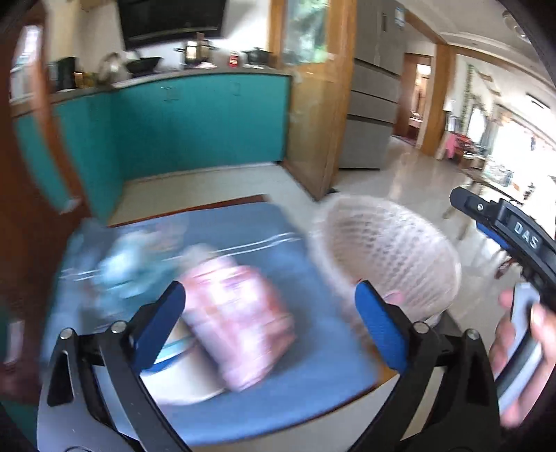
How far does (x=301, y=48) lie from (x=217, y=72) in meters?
0.62

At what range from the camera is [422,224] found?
35.6cm

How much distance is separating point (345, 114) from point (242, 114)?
733 millimetres

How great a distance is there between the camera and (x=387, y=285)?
0.43 metres

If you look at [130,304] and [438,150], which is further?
[438,150]

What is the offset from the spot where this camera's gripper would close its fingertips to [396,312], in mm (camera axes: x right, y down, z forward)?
(55, 4, -55)

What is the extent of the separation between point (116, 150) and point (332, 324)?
1.57 metres

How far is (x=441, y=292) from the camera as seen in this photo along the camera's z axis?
26.9cm

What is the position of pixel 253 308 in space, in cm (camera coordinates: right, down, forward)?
(-1.5, 7.8, 18.5)

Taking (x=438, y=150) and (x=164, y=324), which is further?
(x=438, y=150)

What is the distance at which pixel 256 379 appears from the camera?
0.15 metres

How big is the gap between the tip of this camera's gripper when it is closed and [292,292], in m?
0.16

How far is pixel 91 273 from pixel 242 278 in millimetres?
291

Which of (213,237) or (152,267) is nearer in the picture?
(152,267)

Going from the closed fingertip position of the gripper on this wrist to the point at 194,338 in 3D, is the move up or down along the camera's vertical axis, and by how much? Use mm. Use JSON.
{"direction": "down", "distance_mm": 70}

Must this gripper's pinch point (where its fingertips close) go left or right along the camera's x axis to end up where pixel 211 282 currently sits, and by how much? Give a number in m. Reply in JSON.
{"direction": "left", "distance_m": 0.058}

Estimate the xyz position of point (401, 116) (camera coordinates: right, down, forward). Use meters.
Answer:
(2.637, -2.149, 3.288)

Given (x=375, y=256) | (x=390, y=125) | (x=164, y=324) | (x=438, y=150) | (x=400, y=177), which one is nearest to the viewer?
(x=164, y=324)

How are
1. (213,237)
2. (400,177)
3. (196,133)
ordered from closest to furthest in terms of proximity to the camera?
(213,237) → (196,133) → (400,177)

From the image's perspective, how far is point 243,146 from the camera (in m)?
1.55

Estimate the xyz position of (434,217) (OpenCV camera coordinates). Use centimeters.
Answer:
(128.8, -5.2, 130.7)

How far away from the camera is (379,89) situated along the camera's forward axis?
4.479 feet

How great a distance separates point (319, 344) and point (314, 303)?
0.191ft

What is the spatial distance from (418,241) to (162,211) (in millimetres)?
1224

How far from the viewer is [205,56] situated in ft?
3.92

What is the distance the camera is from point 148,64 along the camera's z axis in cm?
102.2

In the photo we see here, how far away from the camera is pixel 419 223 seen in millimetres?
360
